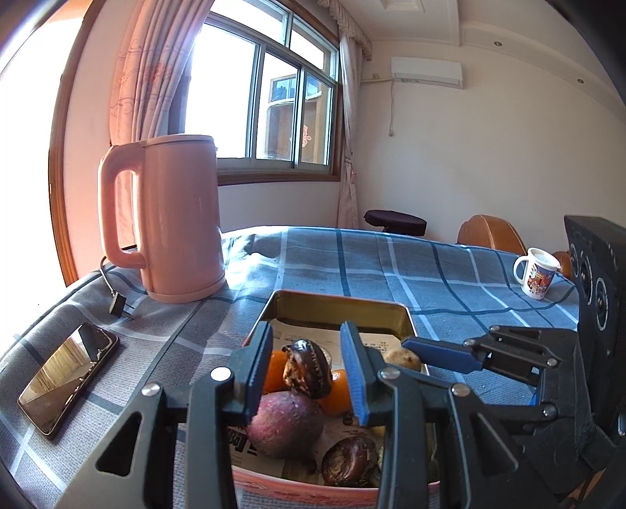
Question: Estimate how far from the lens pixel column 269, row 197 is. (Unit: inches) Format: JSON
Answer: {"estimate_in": 60.8}

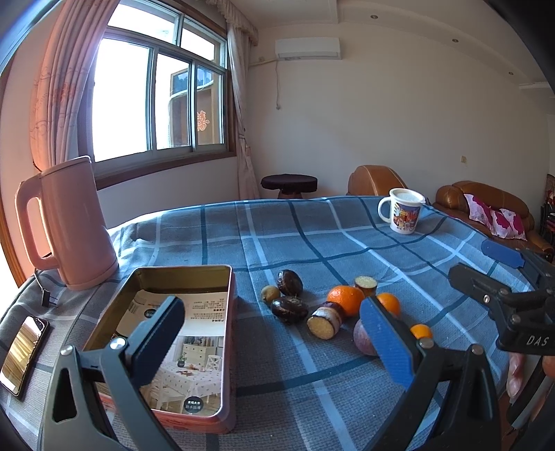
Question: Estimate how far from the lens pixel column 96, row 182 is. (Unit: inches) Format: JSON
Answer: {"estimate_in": 32.1}

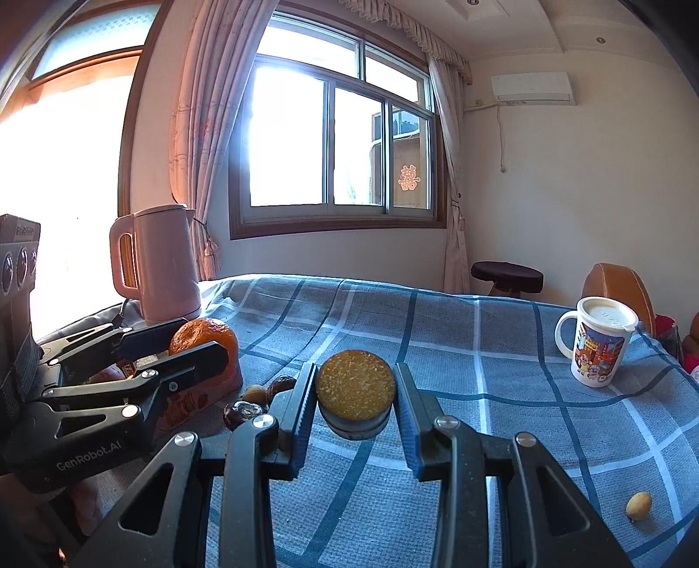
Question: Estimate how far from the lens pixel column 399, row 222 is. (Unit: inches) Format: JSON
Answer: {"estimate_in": 75.3}

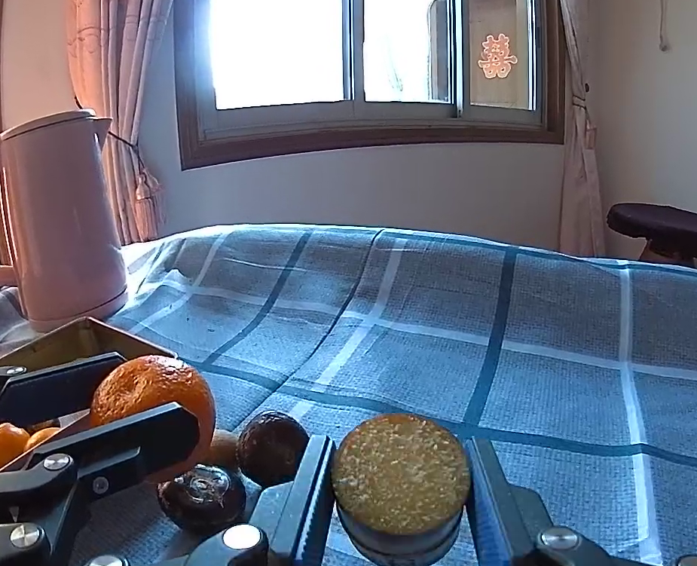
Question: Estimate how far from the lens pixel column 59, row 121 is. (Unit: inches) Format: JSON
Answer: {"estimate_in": 15.6}

